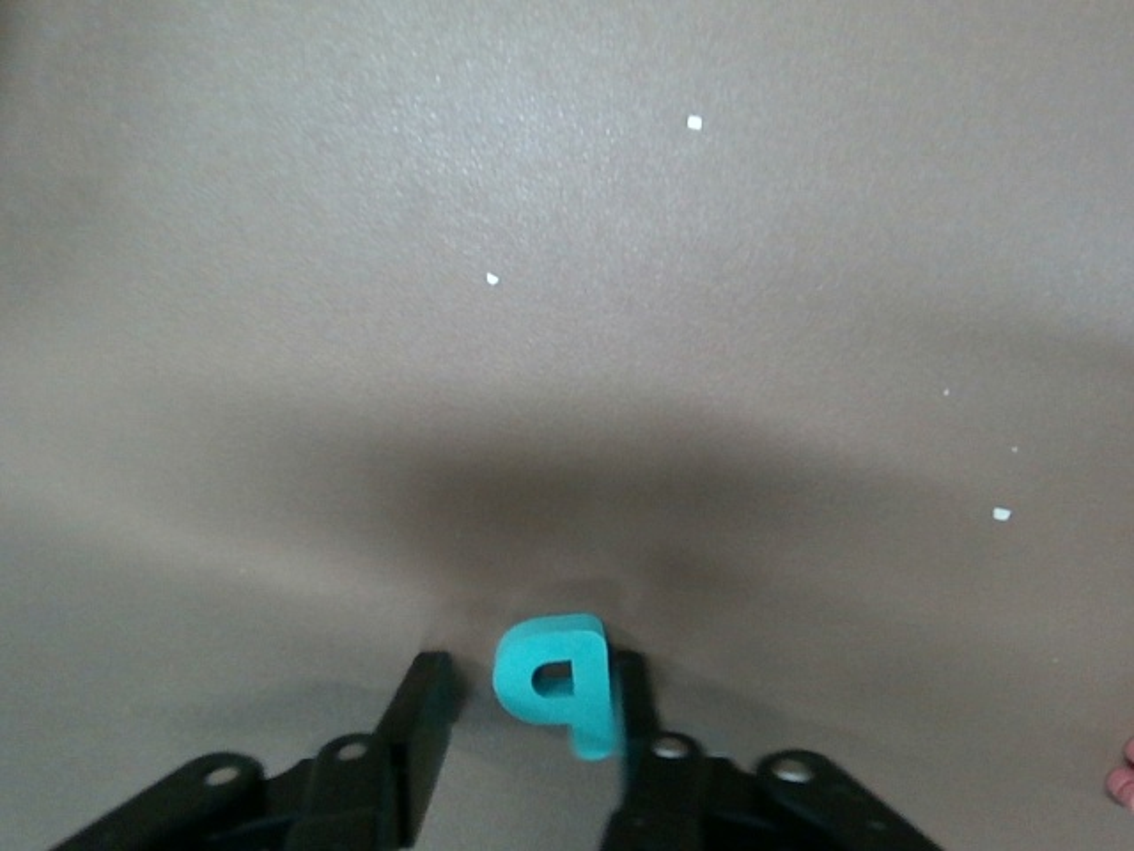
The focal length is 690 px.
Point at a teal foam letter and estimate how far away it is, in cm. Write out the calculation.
Position in the image: (576, 701)
Endpoints: (498, 696), (611, 683)
Apparent size = √((611 − 498)² + (696 − 683)²) = 114 px
Physical size ≈ 2.4 cm
Depth = focal length × physical size ÷ apparent size = 690 × 2.4 ÷ 114 = 14.5 cm
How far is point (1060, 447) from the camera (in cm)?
14.8
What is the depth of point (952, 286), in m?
0.142
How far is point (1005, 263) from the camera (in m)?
0.141
